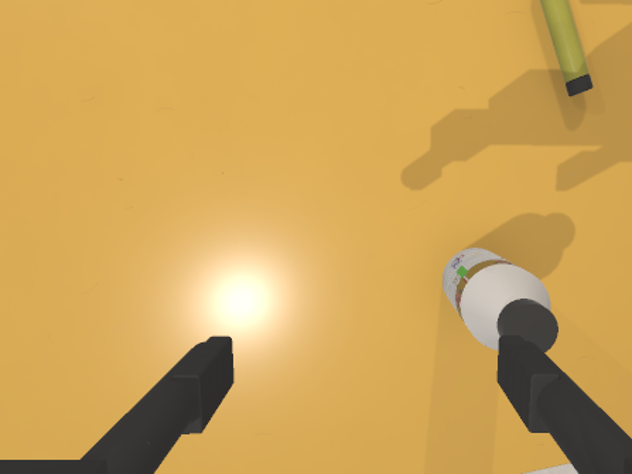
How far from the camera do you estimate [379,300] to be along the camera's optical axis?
406mm

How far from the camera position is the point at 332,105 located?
0.396 meters

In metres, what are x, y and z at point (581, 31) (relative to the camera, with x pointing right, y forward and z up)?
(0.212, 0.365, 0.163)

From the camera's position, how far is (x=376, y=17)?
38.5cm

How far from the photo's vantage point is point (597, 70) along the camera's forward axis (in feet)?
1.200

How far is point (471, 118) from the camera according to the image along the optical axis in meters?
0.382

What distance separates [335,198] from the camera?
403mm

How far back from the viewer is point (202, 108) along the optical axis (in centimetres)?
41.0

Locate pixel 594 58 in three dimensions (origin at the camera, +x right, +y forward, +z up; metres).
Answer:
(0.223, 0.365, 0.143)

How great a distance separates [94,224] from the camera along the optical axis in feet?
1.415

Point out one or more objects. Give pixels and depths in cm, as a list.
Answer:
- bottle (499, 299): 27.0 cm
- marker (562, 27): 35.0 cm

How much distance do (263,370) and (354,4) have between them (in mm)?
315

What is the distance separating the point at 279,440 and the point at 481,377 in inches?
7.50

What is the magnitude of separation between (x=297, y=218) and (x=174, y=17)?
0.616 ft
